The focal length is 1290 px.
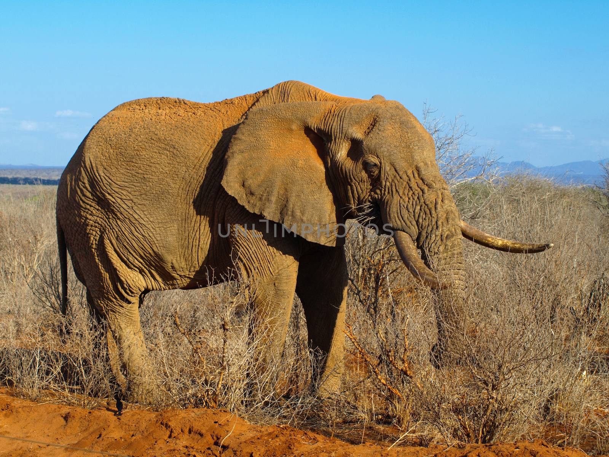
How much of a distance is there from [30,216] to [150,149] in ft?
82.3

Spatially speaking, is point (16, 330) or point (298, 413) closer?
point (298, 413)

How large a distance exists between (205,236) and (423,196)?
242 cm

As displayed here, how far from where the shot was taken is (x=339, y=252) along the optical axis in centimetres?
1144

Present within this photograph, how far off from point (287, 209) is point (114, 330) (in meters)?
2.96

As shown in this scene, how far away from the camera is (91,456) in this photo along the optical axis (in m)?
8.98

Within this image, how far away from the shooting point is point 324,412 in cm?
1065

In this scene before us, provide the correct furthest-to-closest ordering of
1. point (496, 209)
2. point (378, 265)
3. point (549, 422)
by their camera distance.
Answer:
point (496, 209)
point (378, 265)
point (549, 422)

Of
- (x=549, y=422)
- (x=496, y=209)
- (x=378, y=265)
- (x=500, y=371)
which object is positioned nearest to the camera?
(x=500, y=371)

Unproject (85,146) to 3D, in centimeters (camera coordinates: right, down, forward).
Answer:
(-199, -74, 1172)

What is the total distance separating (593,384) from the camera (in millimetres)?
11422

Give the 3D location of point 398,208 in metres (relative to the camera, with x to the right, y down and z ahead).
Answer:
(0.70, -0.15, 9.58)

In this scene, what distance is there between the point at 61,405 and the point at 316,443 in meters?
3.01

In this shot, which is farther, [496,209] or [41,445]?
[496,209]

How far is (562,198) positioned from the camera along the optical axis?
1409 inches

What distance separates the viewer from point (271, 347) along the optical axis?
10.5 m

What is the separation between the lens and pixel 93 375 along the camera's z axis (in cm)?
1187

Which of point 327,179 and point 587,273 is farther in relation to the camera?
point 587,273

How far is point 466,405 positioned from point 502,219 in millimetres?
10775

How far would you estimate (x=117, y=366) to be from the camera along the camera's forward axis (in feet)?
39.7

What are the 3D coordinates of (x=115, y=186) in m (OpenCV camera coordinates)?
(-1.67, -0.37, 11.38)

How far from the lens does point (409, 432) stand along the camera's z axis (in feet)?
30.8

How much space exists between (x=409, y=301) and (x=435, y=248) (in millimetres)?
5378
